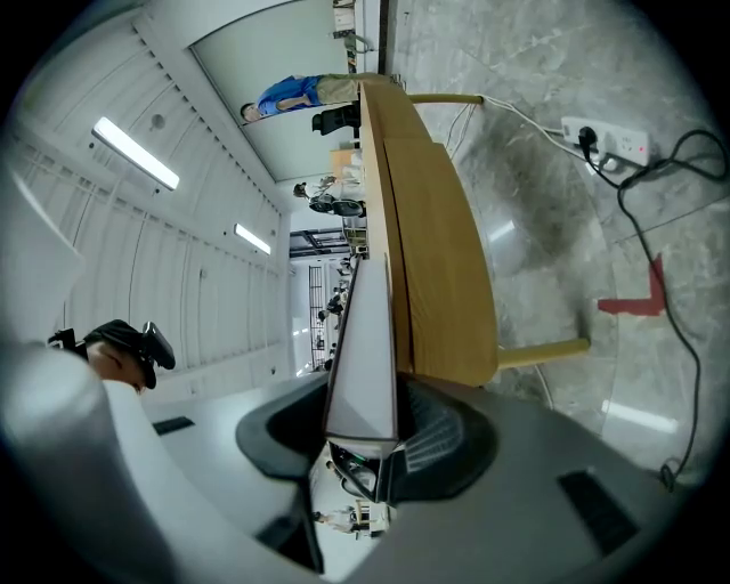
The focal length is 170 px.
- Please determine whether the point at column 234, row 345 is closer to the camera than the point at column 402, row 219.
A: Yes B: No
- B: No
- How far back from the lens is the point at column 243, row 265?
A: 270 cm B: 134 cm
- A: 270 cm
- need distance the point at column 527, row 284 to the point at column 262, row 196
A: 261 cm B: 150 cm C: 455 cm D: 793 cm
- C: 455 cm
